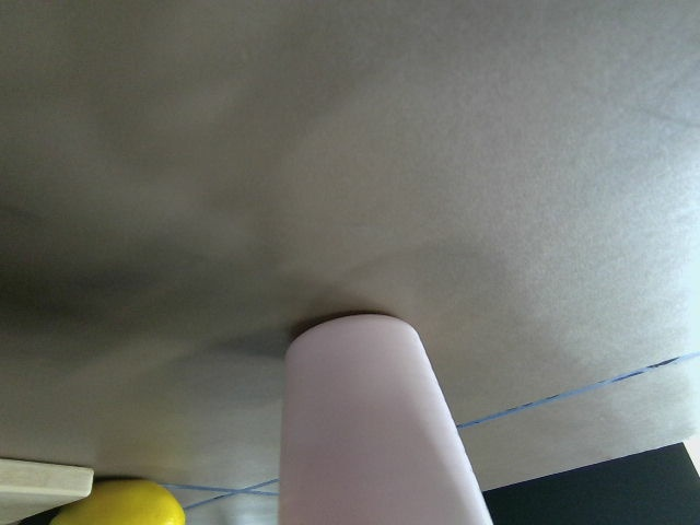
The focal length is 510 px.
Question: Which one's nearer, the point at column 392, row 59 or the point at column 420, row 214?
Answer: Between the point at column 392, row 59 and the point at column 420, row 214, the one that comes first in depth is the point at column 392, row 59.

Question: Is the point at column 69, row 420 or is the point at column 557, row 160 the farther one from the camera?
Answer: Of the pair the point at column 69, row 420 and the point at column 557, row 160, the one farther out is the point at column 69, row 420.

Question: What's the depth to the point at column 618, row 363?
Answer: The camera sees the point at column 618, row 363 at a depth of 31.1 cm.

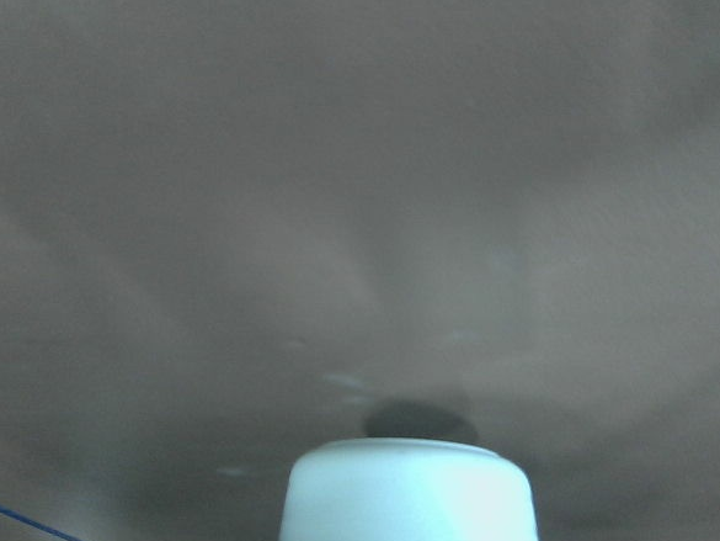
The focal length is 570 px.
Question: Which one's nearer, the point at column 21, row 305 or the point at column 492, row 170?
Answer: Between the point at column 21, row 305 and the point at column 492, row 170, the one that comes first in depth is the point at column 492, row 170.

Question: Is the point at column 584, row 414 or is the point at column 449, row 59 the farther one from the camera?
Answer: Of the pair the point at column 584, row 414 and the point at column 449, row 59, the one farther out is the point at column 584, row 414.

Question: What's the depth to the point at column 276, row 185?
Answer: The camera sees the point at column 276, row 185 at a depth of 8.7 cm.

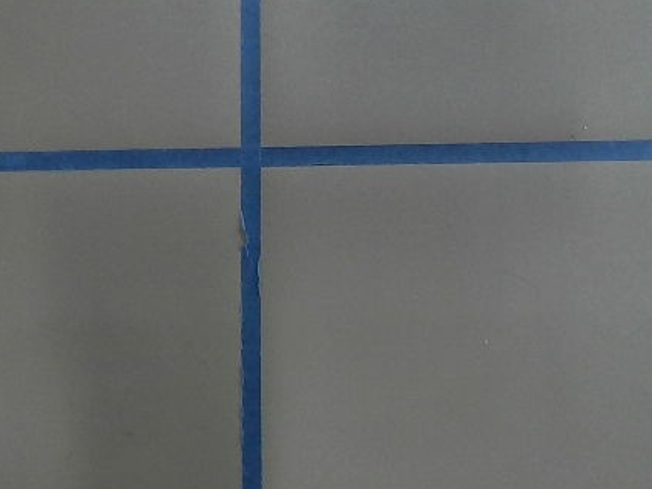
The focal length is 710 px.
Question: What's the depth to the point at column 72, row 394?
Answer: The camera sees the point at column 72, row 394 at a depth of 35.7 cm.

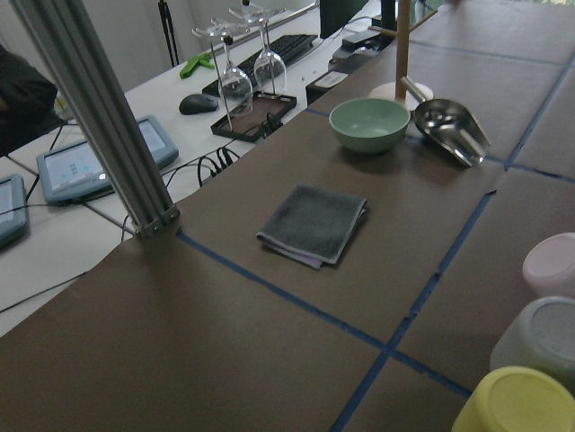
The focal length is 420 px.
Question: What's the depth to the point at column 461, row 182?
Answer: The camera sees the point at column 461, row 182 at a depth of 60.1 cm.

